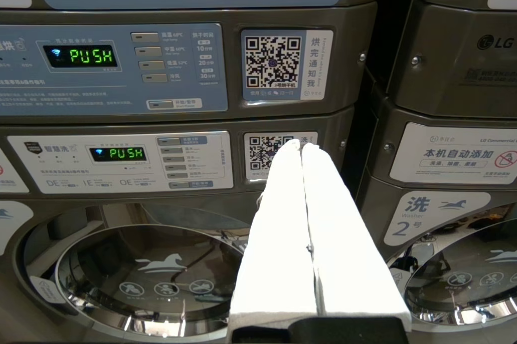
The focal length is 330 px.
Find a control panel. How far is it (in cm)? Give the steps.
Pixel: (120, 158)
Edges: (25, 165), (230, 160)
Size in pixels = √((230 − 25)² + (165 − 160)²) = 205 px
Real size ≈ 28.2 cm
Distance = focal length × real size ÷ size in pixels = 330 × 28.2 ÷ 205 = 45.4 cm
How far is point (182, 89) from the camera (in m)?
0.378
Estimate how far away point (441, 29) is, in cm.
36.7
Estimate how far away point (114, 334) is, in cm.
76.7
